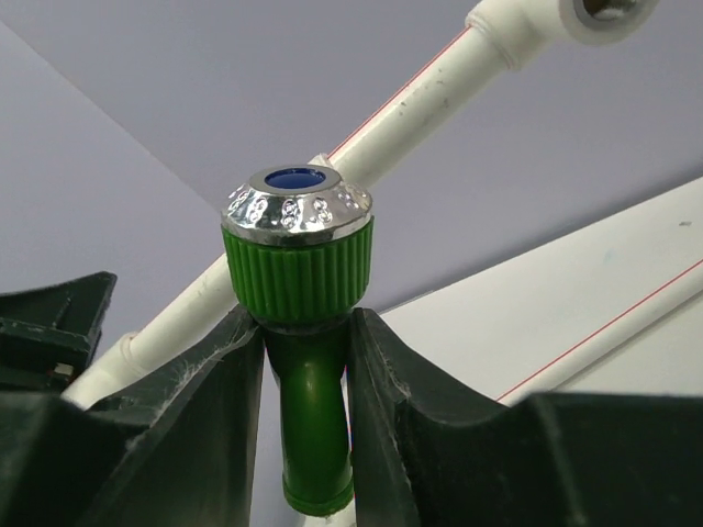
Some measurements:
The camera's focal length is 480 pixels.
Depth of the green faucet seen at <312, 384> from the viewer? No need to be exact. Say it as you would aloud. Twelve centimetres.
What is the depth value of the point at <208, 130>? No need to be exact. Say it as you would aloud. Seventy-two centimetres.
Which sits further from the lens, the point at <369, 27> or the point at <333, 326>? The point at <369, 27>.
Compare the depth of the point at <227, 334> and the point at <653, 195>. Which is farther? The point at <653, 195>.
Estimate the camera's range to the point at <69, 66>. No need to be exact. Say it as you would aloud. Seventy centimetres.
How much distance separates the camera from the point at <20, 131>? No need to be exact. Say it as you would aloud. Sixty-two centimetres.
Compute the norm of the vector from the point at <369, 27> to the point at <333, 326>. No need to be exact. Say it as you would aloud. Fifty-four centimetres.
